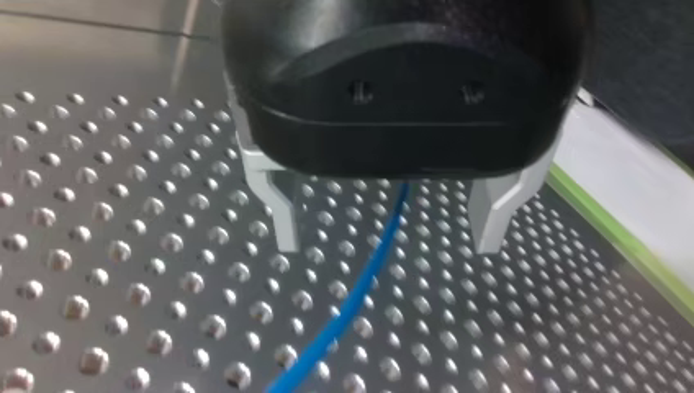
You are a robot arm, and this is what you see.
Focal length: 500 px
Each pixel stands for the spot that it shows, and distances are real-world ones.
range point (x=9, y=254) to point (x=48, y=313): 3cm
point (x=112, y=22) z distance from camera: 29cm
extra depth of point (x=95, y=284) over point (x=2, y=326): 2cm
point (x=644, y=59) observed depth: 65cm
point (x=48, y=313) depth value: 16cm
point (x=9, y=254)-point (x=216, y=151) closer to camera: Point (x=9, y=254)
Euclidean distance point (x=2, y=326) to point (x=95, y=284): 3cm
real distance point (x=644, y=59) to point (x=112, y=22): 64cm
